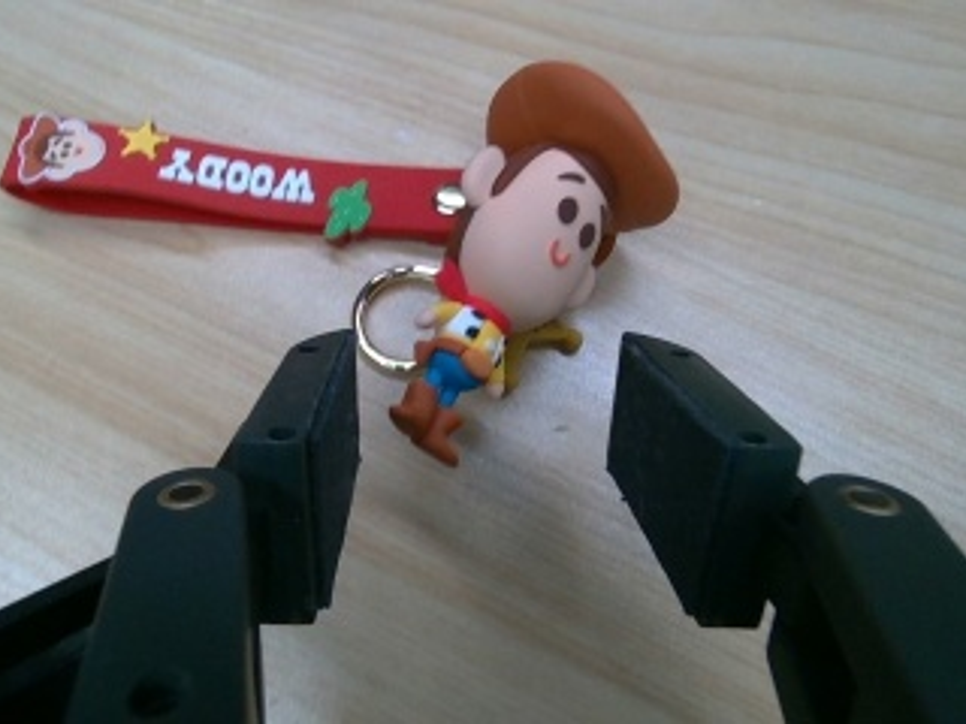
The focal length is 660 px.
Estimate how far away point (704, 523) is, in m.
0.074
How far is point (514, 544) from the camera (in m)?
0.122
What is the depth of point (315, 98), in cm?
16.0
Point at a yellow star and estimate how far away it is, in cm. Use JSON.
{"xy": [143, 137], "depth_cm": 13.9}
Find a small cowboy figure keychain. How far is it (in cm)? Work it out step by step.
Pixel: (569, 185)
Edge pixels: (397, 420), (621, 98)
Apparent span = √((621 - 397)² + (420 - 98)²) = 392 px
Real span ≈ 6.7 cm
Distance = focal length · real span / apparent span = 660 · 6.7 / 392 = 11.3 cm
